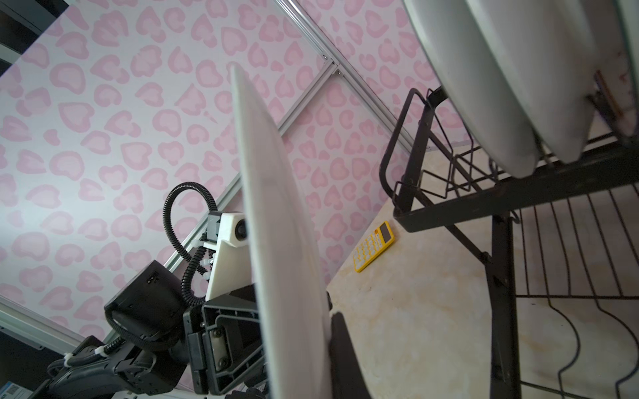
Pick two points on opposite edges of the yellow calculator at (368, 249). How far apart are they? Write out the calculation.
Real span ≈ 13.6 cm
Opposite edges: (354, 263), (390, 229)
Span in pixels = √((390 − 354)² + (263 − 229)²) = 50 px
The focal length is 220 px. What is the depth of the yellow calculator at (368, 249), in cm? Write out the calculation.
Depth = focal length × real span / span in pixels = 220 × 13.6 / 50 = 59.8 cm
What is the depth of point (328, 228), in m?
0.763
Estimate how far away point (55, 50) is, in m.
0.546
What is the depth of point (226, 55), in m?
0.641
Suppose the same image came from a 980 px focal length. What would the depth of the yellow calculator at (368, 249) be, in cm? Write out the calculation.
Depth = focal length × real span / span in pixels = 980 × 13.6 / 50 = 266.6 cm
